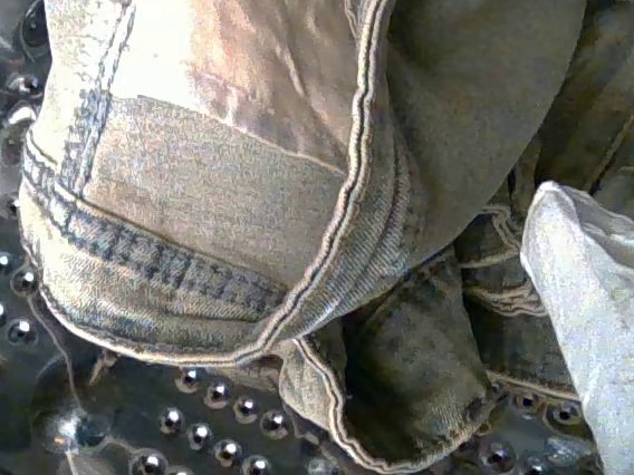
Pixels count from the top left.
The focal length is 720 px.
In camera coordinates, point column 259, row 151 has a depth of 142 mm.
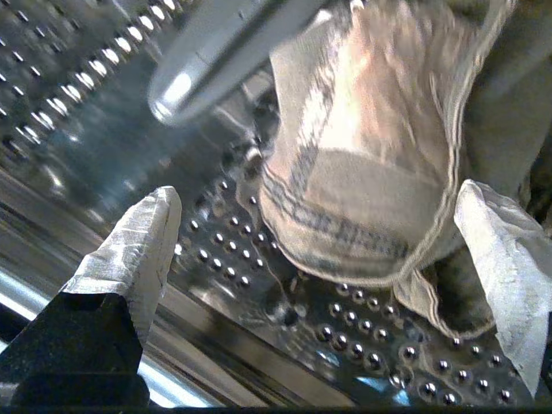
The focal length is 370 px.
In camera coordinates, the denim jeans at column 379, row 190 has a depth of 146 mm.
